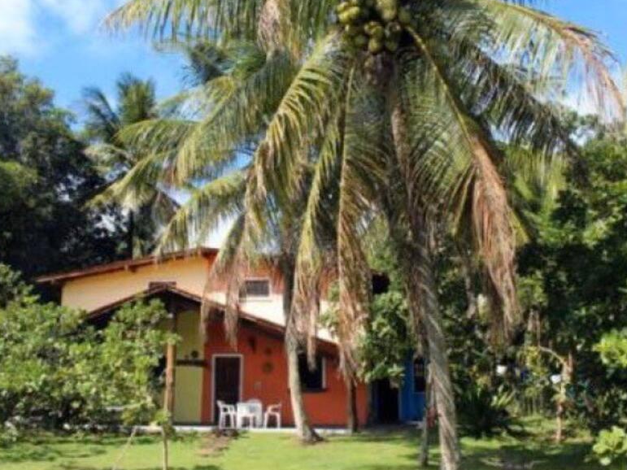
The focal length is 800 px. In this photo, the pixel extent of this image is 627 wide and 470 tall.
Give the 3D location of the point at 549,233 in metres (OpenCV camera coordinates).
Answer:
(3.74, -0.02, 12.70)

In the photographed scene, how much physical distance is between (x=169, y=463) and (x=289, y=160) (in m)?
7.95

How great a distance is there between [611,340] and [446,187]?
9.00 feet

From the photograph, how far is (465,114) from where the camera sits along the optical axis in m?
9.86

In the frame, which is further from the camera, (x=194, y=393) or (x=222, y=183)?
(x=194, y=393)

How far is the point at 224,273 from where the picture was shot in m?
13.1

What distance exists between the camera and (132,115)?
89.0 ft

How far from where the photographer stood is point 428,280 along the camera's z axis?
35.8 feet

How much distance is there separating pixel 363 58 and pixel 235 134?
2107mm

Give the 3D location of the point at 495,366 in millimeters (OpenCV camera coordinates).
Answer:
(3868, 2787, 17044)

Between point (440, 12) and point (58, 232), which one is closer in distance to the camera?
point (440, 12)

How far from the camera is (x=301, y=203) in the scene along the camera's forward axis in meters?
12.4

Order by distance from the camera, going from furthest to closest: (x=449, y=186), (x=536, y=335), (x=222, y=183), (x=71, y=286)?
(x=71, y=286), (x=222, y=183), (x=536, y=335), (x=449, y=186)

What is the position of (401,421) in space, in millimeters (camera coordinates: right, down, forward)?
(2693, 5723, 24618)

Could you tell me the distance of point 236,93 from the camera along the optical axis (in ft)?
36.5

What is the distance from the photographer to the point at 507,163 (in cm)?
1149

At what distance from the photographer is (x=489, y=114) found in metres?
10.8

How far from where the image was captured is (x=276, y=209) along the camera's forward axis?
10.9 metres

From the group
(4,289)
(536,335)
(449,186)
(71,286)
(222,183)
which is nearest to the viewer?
(449,186)

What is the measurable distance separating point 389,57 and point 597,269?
4347 millimetres

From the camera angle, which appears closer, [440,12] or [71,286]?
[440,12]

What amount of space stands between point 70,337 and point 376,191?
8.86m

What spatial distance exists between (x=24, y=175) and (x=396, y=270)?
15652 mm
